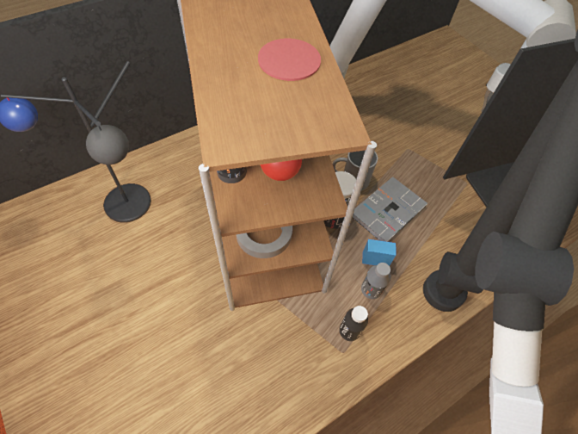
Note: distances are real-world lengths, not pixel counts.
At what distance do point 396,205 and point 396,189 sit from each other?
5.5 cm

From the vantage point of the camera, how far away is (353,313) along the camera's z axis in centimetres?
81.4

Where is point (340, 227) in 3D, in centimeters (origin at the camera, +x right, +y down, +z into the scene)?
(13.4, 2.8, 105.2)

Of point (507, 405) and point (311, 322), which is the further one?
point (311, 322)

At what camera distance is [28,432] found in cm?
77.9

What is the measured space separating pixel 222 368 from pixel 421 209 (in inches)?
25.36

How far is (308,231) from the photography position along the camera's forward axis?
2.772 ft

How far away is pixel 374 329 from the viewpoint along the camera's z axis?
922mm

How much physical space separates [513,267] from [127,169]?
3.259 feet

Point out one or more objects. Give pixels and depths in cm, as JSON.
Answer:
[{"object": "box", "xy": [378, 252], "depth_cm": 94.9}, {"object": "ball", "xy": [107, 145], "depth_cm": 64.9}, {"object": "book", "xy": [389, 210], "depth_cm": 107.5}]

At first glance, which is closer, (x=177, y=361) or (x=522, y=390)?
(x=522, y=390)

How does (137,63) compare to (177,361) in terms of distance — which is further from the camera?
(137,63)

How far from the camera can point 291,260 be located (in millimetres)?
807

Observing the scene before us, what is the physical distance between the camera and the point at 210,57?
2.004 ft

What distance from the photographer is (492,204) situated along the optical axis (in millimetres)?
735

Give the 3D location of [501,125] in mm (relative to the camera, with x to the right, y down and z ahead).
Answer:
(450, -193, 853)

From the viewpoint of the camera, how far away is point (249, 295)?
3.079ft

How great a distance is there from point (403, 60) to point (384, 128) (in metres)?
0.36
